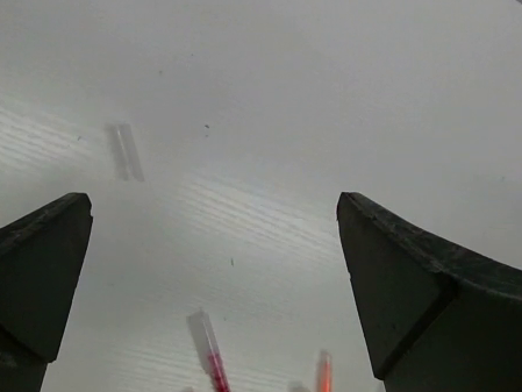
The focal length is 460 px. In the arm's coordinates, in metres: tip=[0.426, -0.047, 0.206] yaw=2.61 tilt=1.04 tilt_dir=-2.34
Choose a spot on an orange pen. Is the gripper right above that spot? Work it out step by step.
Orange pen: pixel (324, 362)
Spot straight below the gripper: (126, 201)
Error right in the picture ≈ 0.164 m
Error up in the picture ≈ -0.135 m
Picture right, in the arm's axes = (cos(yaw), sin(yaw)) = (cos(2.61), sin(2.61)) = (-0.862, 0.507)
Picture up, in the arm's axes = (-sin(yaw), cos(yaw)) = (-0.507, -0.862)
Move = error right × picture right + error up × picture up = 0.164 × (-0.862, 0.507) + (-0.135) × (-0.507, -0.862) = (-0.073, 0.200) m
Goal = tip + move = (0.426, -0.047) + (-0.073, 0.200) = (0.353, 0.153) m
Distance to move = √((-0.073)² + 0.200²) = 0.213 m
Lined up (within 0.02 m)? 0.213 ≥ 0.02, so no
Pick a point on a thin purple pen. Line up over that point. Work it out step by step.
Thin purple pen: pixel (200, 327)
Spot straight below the gripper: (126, 201)
Error right in the picture ≈ 0.056 m
Error up in the picture ≈ -0.095 m
Picture right, in the arm's axes = (cos(yaw), sin(yaw)) = (cos(2.61), sin(2.61)) = (-0.862, 0.507)
Picture up, in the arm's axes = (-sin(yaw), cos(yaw)) = (-0.507, -0.862)
Move = error right × picture right + error up × picture up = 0.056 × (-0.862, 0.507) + (-0.095) × (-0.507, -0.862) = (0.000, 0.110) m
Goal = tip + move = (0.426, -0.047) + (0.000, 0.110) = (0.426, 0.063) m
Distance to move = √(0.000² + 0.110²) = 0.110 m
Lined up before moving (within 0.02 m)? 0.110 ≥ 0.02, so no
